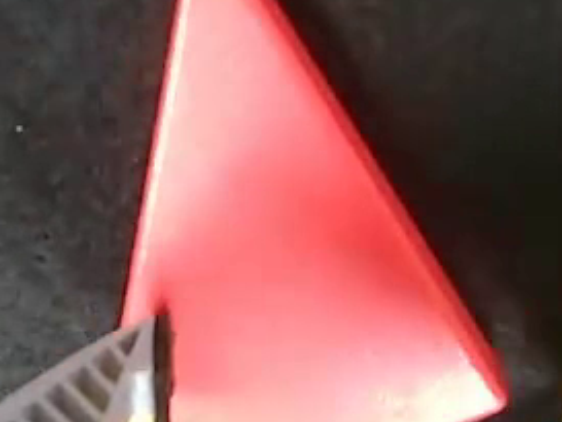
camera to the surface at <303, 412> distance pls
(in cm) 12.6 centimeters.
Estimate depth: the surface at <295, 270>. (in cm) 11.7 centimeters.
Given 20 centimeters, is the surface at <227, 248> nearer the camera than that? Yes.
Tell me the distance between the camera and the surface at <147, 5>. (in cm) 11.2 centimeters.
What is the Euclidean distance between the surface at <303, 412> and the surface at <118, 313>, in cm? 2.9 centimeters.
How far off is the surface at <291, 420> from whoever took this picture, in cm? 12.6 centimeters.
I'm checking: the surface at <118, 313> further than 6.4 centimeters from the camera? Yes.
